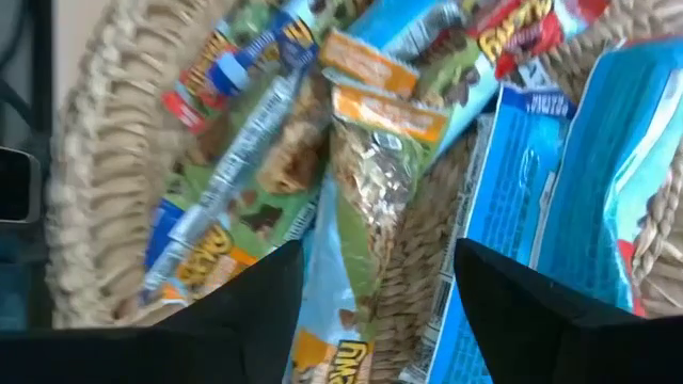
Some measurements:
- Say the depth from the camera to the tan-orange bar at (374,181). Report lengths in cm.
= 12.1
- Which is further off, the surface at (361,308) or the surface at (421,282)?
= surface at (421,282)
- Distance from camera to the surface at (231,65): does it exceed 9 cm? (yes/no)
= Yes.
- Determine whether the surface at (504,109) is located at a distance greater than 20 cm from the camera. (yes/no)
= No.
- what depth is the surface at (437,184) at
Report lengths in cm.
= 15.1
